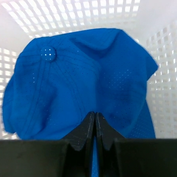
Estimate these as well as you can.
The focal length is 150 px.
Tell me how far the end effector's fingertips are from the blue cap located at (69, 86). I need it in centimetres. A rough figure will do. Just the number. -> 3
